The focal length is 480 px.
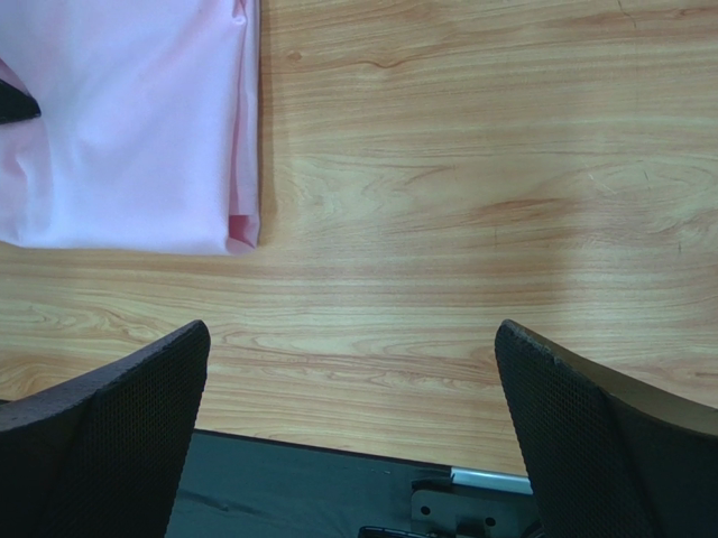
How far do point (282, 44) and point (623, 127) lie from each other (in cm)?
20.3

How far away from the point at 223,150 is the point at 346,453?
220 mm

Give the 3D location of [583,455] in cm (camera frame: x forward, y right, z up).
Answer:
(9.2, 4.3, -3.5)

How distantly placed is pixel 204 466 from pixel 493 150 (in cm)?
31.3

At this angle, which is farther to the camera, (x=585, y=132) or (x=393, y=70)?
(x=393, y=70)

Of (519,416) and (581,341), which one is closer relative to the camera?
(519,416)

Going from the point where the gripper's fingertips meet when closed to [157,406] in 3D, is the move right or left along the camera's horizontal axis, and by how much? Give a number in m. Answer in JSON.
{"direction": "left", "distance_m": 0.044}

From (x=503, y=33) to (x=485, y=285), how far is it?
5.48 inches

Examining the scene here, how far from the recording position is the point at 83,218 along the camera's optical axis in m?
0.350

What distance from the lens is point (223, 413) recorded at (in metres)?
0.363

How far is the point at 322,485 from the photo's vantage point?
0.344 metres

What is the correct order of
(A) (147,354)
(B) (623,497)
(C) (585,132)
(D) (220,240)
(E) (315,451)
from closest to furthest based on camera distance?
(B) (623,497) → (A) (147,354) → (C) (585,132) → (D) (220,240) → (E) (315,451)

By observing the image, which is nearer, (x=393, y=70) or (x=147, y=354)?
(x=147, y=354)

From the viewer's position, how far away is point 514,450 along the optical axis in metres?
0.296

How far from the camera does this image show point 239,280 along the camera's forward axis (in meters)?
0.339

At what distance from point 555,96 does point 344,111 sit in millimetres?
120

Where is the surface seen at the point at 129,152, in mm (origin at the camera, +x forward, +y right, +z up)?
(332, -159, 80)

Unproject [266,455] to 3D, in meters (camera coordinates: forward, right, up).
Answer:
(0.355, -0.068, -0.138)

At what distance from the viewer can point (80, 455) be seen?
0.079 m

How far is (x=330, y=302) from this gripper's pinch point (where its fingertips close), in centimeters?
17.0

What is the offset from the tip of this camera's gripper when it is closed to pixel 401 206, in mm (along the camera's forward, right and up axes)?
(144, 27, 54)

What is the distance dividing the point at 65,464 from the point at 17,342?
437 mm

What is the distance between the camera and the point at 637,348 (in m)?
0.264

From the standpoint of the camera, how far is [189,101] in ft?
1.026

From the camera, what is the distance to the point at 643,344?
262 millimetres

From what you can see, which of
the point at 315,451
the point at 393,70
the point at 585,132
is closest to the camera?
the point at 585,132

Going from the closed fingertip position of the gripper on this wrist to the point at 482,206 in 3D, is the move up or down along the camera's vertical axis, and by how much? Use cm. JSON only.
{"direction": "up", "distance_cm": 5.2}
